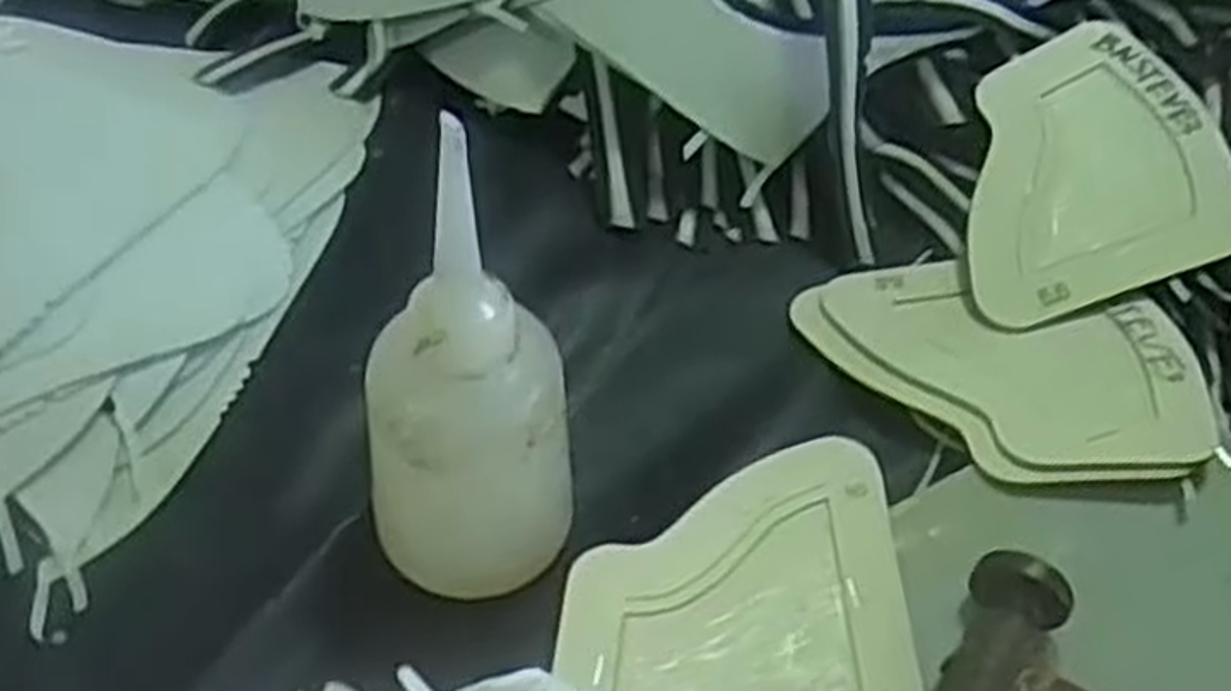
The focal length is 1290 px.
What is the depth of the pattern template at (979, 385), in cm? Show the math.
Opposite edges: (789, 320), (1212, 401)
Physical span ≈ 15.7 cm
Span in the image = √((1212 - 789)² + (401 - 320)²) = 431 px
Depth = focal length · physical span / span in the image = 1290 · 15.7 / 431 = 47.0 cm
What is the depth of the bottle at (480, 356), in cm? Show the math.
Opposite edges: (448, 109), (480, 600)
Physical span ≈ 14.1 cm
Span in the image = √((480 - 448)² + (600 - 109)²) = 492 px
Depth = focal length · physical span / span in the image = 1290 · 14.1 / 492 = 37.0 cm
